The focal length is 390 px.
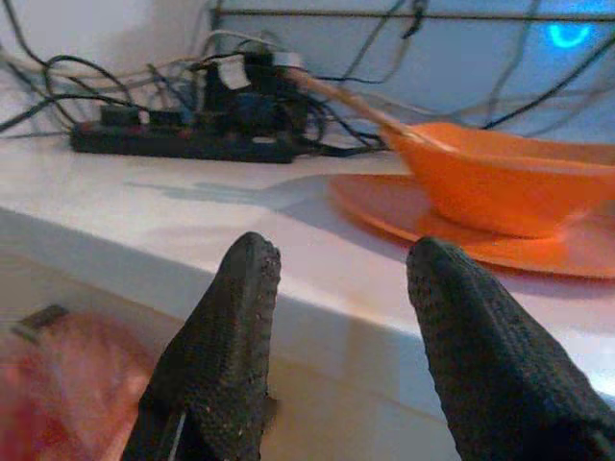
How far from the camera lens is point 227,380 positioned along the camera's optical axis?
0.195 feet

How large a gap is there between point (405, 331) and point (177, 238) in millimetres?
147

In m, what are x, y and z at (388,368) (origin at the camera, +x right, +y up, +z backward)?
(0.034, -0.059, -0.167)

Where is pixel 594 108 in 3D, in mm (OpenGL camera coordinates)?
(393, 171, -530)

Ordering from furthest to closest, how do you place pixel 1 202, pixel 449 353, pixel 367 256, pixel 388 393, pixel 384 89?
1. pixel 384 89
2. pixel 1 202
3. pixel 367 256
4. pixel 388 393
5. pixel 449 353

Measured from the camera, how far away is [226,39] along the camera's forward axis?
73.9cm

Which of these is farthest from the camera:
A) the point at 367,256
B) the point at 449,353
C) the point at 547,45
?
the point at 547,45

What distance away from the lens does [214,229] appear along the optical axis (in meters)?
0.256

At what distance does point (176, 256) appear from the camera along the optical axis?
214 mm

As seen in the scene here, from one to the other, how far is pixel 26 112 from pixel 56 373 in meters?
0.327

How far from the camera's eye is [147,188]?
32.5 centimetres

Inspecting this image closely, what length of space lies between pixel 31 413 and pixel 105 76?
0.430 meters

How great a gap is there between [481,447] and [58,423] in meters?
0.274

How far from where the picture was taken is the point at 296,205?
1.018 feet

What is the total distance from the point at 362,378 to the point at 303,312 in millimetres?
40

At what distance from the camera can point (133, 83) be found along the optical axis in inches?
23.38

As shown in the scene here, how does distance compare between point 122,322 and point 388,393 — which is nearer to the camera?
point 388,393

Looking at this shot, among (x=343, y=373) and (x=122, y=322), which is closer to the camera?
(x=343, y=373)

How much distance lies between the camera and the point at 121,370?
23.8 centimetres

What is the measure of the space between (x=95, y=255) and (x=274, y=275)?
0.606 ft

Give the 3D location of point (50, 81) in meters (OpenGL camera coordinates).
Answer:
(-0.321, 0.187, -0.478)

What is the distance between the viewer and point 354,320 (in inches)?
6.71
